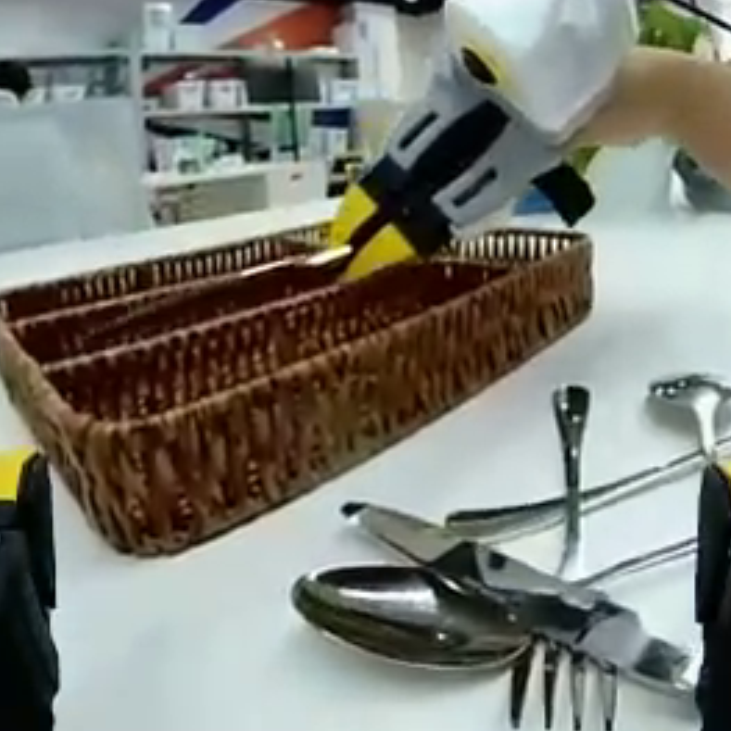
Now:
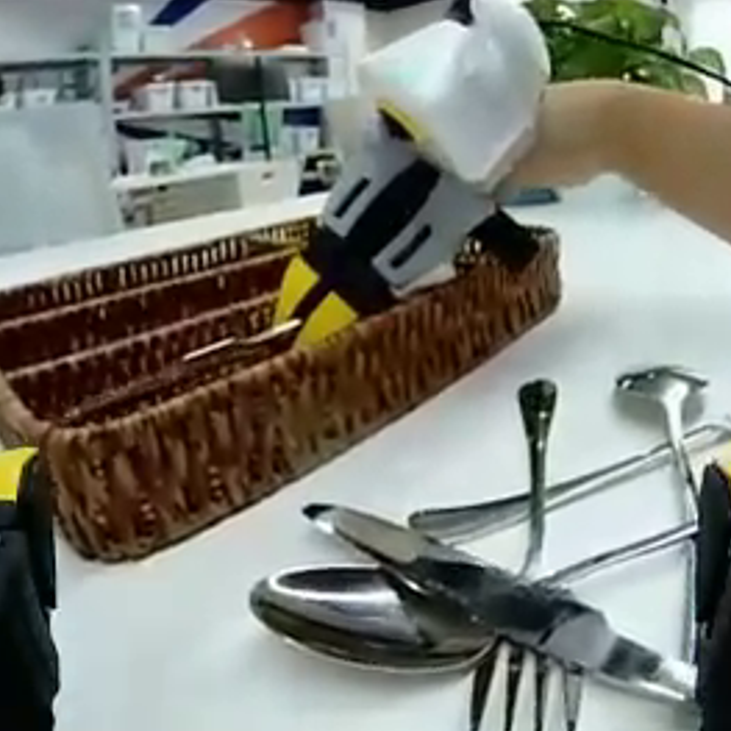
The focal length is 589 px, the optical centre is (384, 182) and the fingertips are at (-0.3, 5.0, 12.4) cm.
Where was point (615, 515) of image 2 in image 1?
[650, 520]
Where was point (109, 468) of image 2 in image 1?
[149, 461]
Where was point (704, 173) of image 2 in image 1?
out of view
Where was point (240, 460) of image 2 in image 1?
[278, 456]
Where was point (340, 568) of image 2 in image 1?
[378, 566]
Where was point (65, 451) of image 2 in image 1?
[105, 444]
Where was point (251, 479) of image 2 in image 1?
[288, 476]
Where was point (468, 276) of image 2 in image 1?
[504, 279]
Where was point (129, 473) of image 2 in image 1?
[168, 467]
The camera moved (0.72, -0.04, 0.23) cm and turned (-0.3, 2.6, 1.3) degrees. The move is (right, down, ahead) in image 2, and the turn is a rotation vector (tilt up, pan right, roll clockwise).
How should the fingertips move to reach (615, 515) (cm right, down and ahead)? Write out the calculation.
Match in image 1: (650, 520)
Lens distortion: too large to triangulate
Depth by eye ≈ 16.3 cm
Right of the camera ≈ 7.7 cm
Down from the camera ≈ 11.1 cm
Offset = (right, down, depth) − fingertips = (7.7, 11.1, 16.3) − (-0.3, 5.0, 12.4) = (8.0, 6.1, 3.9) cm
Would the fingertips close on that exact spot? no
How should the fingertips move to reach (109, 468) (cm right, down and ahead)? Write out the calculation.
Match in image 1: (149, 461)
Lens distortion: too large to triangulate
Depth by eye ≈ 15.5 cm
Right of the camera ≈ -8.7 cm
Down from the camera ≈ 9.0 cm
Offset = (right, down, depth) − fingertips = (-8.7, 9.0, 15.5) − (-0.3, 5.0, 12.4) = (-8.4, 4.0, 3.1) cm
Would the fingertips close on that exact spot? no
